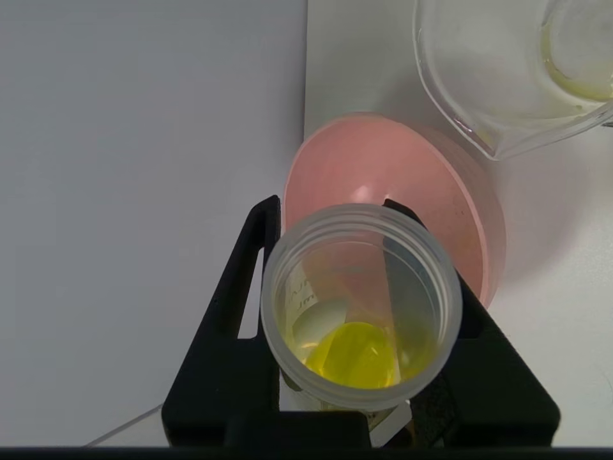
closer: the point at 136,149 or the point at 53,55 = The point at 53,55
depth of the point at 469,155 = 25.9 cm
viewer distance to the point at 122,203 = 27.6 cm
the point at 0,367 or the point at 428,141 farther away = The point at 0,367
